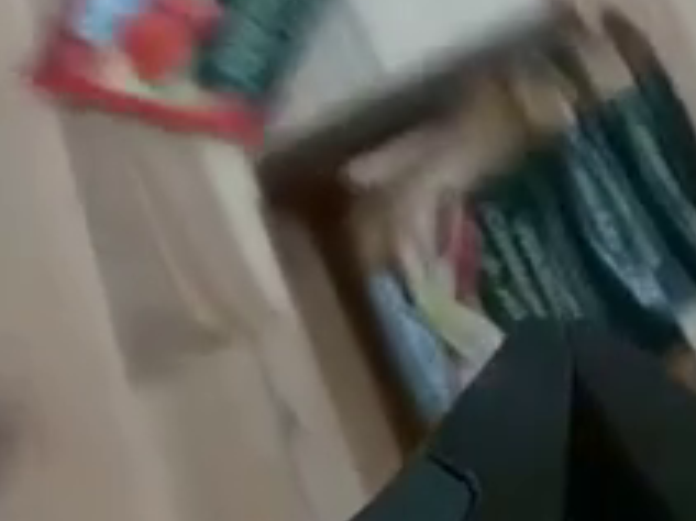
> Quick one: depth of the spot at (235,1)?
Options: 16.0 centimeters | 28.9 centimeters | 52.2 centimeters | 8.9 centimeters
28.9 centimeters
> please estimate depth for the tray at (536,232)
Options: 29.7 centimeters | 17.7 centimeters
17.7 centimeters
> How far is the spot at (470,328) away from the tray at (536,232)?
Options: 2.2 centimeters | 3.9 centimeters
2.2 centimeters
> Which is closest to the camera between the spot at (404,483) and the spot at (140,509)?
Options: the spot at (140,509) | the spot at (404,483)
the spot at (404,483)
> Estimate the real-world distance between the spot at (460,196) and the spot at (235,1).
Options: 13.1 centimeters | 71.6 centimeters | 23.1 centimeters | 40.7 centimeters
13.1 centimeters
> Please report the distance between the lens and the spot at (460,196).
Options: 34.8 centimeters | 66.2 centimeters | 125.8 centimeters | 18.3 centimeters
18.3 centimeters
